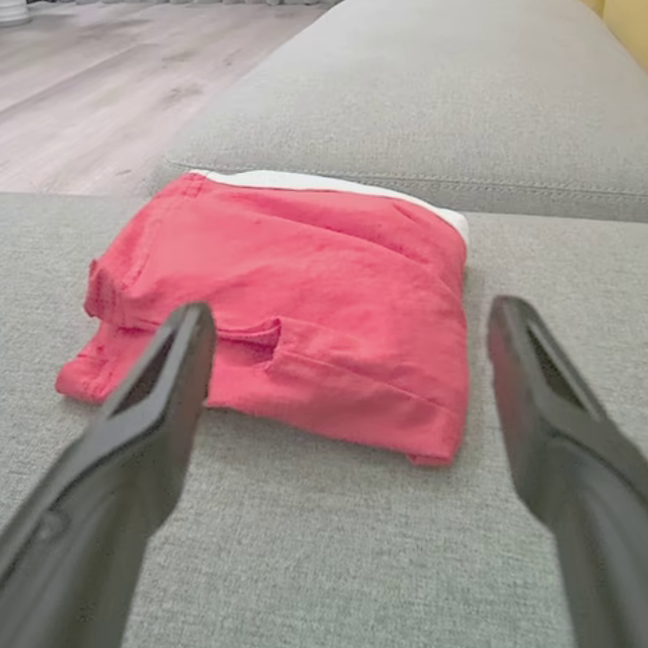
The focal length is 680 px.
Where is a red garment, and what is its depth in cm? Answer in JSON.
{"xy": [324, 269], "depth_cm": 26.9}
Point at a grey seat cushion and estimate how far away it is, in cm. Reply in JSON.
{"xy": [467, 99], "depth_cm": 69.5}
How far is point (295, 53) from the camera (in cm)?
91.7
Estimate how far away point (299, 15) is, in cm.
326.1
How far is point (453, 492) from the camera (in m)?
0.226
